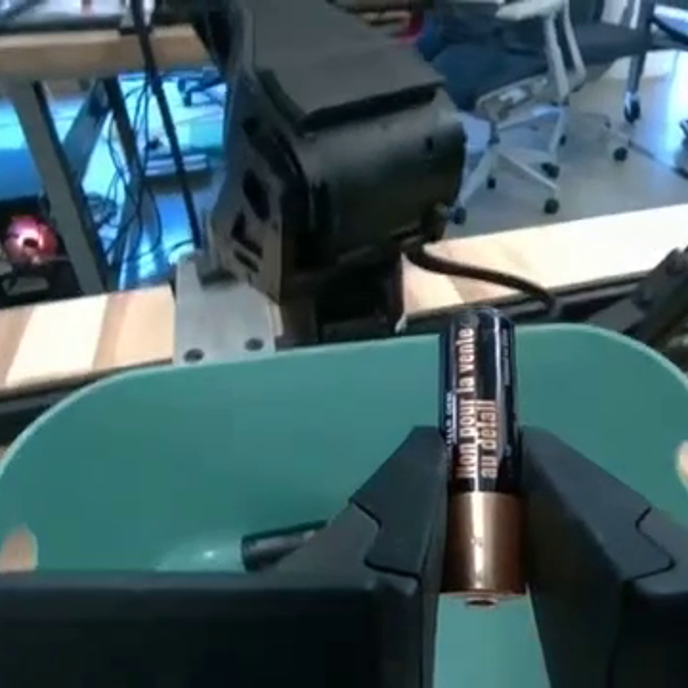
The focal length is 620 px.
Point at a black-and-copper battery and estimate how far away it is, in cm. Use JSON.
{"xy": [482, 566], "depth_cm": 9.0}
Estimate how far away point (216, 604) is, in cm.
3.4
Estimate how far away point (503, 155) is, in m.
2.532
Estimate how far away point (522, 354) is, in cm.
22.1
